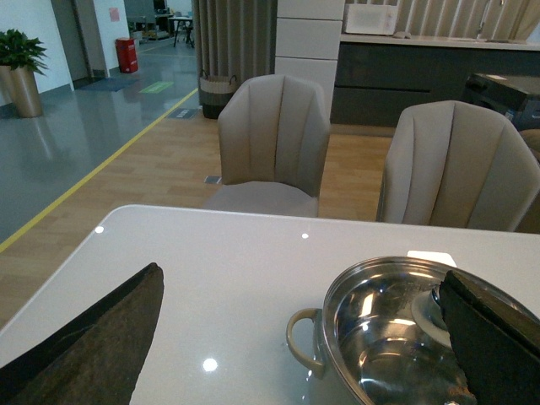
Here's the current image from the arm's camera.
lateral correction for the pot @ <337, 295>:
Right.
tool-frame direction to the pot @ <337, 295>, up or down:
Down.
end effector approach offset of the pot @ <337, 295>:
0.210 m.
